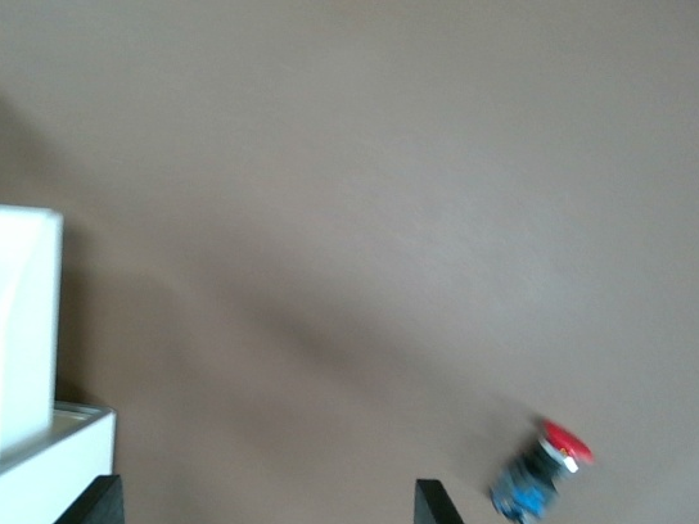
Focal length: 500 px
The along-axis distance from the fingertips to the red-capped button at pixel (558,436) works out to 196 millimetres.
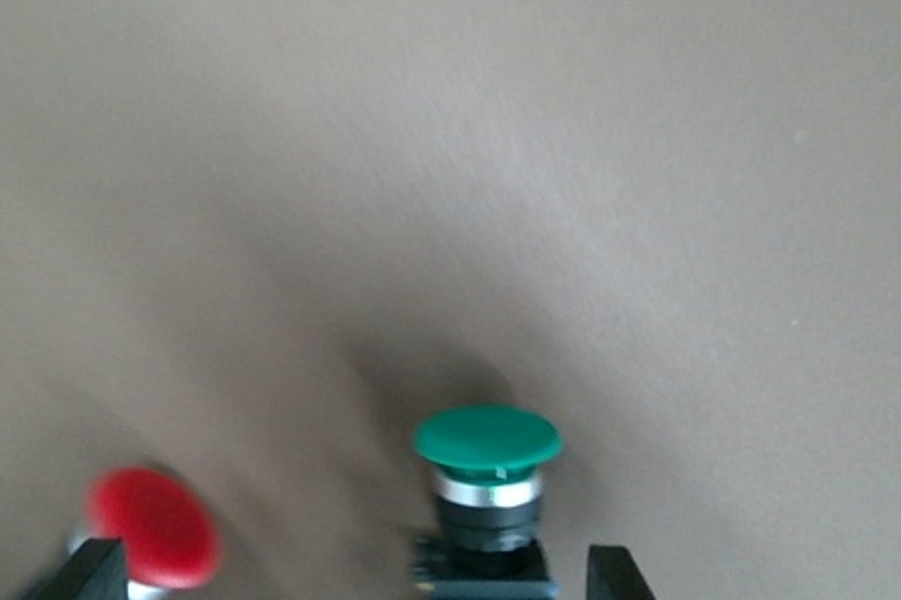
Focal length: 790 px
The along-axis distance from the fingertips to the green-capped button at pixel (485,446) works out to 34 millimetres.
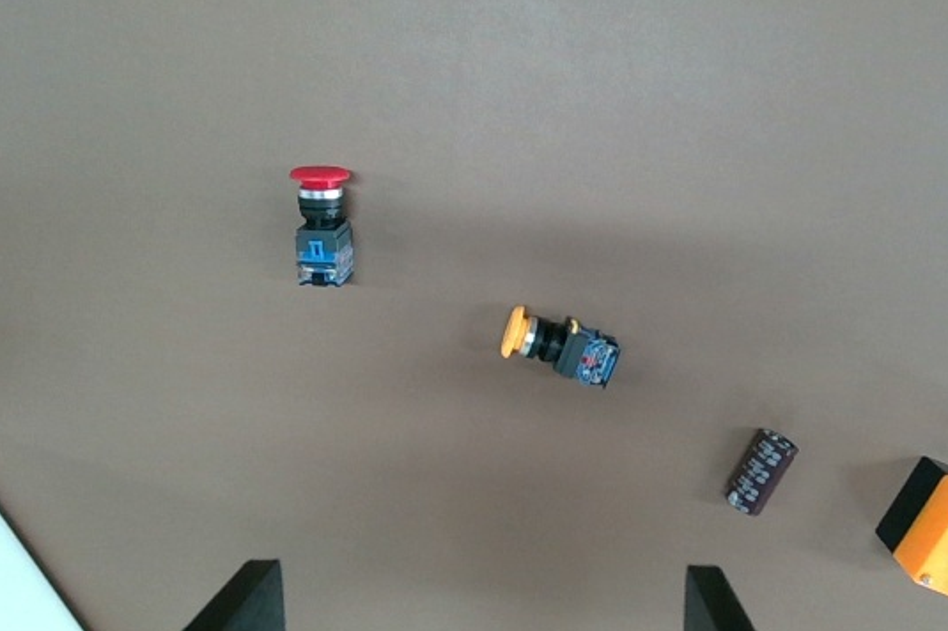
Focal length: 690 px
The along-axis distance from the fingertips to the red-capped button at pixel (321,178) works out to 302 millimetres.
